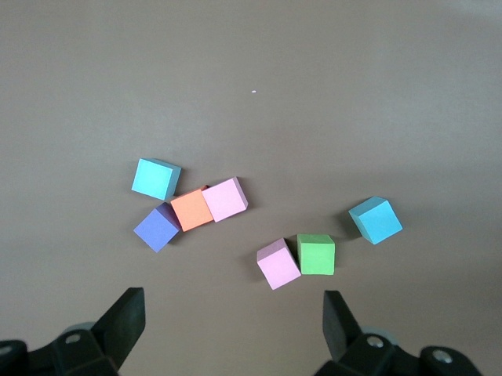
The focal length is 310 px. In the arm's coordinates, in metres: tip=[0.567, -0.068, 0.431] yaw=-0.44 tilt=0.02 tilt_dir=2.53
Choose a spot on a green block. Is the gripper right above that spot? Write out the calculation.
Green block: pixel (316, 248)
Spot straight below the gripper: (251, 204)
Offset right in the image ≈ 0.115 m
Offset up in the image ≈ -0.076 m
Image right, in the arm's axes = (cos(yaw), sin(yaw)) = (cos(-0.44), sin(-0.44)) = (0.905, -0.426)
Image up, in the arm's axes = (-sin(yaw), cos(yaw)) = (0.426, 0.905)
Move = offset right · image right + offset up · image up = 0.115 · (0.905, -0.426) + (-0.076) · (0.426, 0.905) = (0.072, -0.118) m
Target = tip + move = (0.567, -0.068) + (0.072, -0.118) = (0.639, -0.186) m
Length of the move = √(0.072² + (-0.118)²) = 0.138 m
Lined up (within 0.02 m)? 0.138 ≥ 0.02, so no
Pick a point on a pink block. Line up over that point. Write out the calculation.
Pink block: pixel (276, 262)
Spot straight below the gripper: (251, 204)
Offset right in the image ≈ 0.044 m
Offset up in the image ≈ -0.100 m
Image right, in the arm's axes = (cos(yaw), sin(yaw)) = (cos(-0.44), sin(-0.44)) = (0.905, -0.426)
Image up, in the arm's axes = (-sin(yaw), cos(yaw)) = (0.426, 0.905)
Move = offset right · image right + offset up · image up = 0.044 · (0.905, -0.426) + (-0.100) · (0.426, 0.905) = (-0.003, -0.109) m
Target = tip + move = (0.567, -0.068) + (-0.003, -0.109) = (0.564, -0.177) m
Length of the move = √((-0.003)² + (-0.109)²) = 0.109 m
Already lined up (within 0.02 m)? 0.109 ≥ 0.02, so no
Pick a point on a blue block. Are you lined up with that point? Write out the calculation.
Blue block: pixel (377, 222)
Spot straight below the gripper: (251, 204)
Offset right in the image ≈ 0.225 m
Offset up in the image ≈ -0.030 m
Image right, in the arm's axes = (cos(yaw), sin(yaw)) = (cos(-0.44), sin(-0.44)) = (0.905, -0.426)
Image up, in the arm's axes = (-sin(yaw), cos(yaw)) = (0.426, 0.905)
Move = offset right · image right + offset up · image up = 0.225 · (0.905, -0.426) + (-0.030) · (0.426, 0.905) = (0.191, -0.123) m
Target = tip + move = (0.567, -0.068) + (0.191, -0.123) = (0.758, -0.191) m
Length of the move = √(0.191² + (-0.123)²) = 0.227 m
Lined up (within 0.02 m)? 0.227 ≥ 0.02, so no
